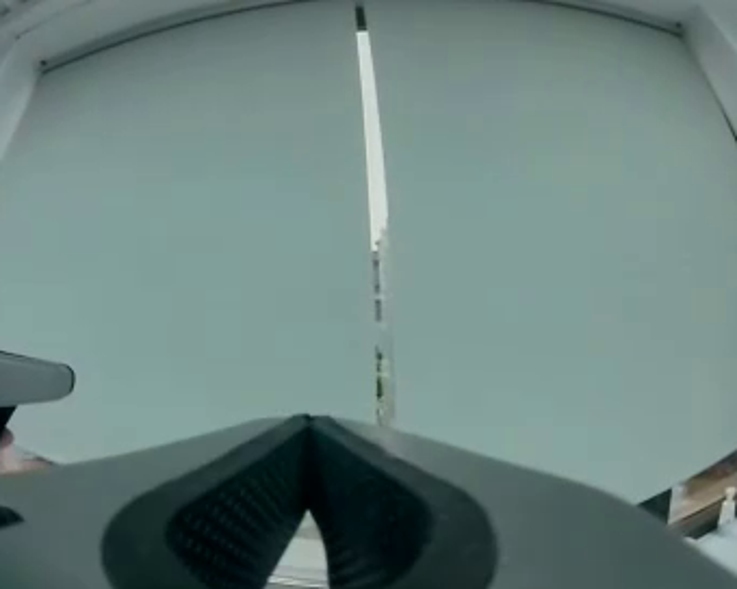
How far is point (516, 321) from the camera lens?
2.410 ft

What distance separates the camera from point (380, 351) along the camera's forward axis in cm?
71.5

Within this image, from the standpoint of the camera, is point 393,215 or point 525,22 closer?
point 393,215

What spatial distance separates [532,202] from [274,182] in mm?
665

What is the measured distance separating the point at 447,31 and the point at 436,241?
76.6 cm

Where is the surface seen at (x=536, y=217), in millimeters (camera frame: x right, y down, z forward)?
(427, -185, 779)

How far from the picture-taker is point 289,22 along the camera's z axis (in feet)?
2.939

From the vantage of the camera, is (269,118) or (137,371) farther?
(269,118)

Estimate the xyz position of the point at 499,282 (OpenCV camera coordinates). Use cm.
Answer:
(30.5, -2.4, 74.9)

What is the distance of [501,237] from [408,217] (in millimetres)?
231

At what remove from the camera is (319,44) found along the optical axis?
87.4 centimetres

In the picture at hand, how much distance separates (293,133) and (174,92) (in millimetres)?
499

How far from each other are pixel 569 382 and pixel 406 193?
23.30 inches

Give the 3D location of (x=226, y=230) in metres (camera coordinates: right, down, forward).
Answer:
(-0.356, -0.158, 0.756)

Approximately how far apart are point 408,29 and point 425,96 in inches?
12.47

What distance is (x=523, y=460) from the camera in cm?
68.7

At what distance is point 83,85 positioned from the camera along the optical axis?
0.866 meters

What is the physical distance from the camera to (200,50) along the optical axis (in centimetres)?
87.8

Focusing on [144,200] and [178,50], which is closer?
[144,200]

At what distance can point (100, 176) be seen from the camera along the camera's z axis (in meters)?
0.785

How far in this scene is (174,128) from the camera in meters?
0.814
